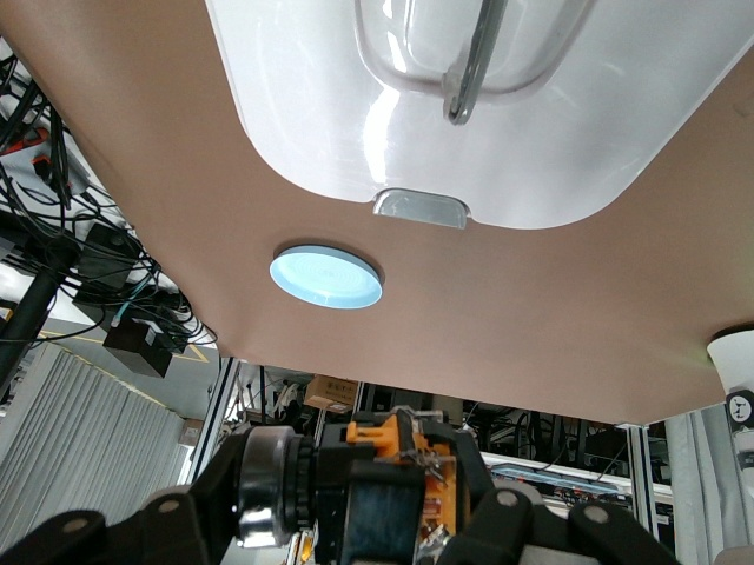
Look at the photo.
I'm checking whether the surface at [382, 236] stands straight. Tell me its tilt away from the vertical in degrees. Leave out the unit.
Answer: 90
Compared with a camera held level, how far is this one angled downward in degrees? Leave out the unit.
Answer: 27
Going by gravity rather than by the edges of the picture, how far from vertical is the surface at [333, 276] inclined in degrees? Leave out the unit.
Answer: 88
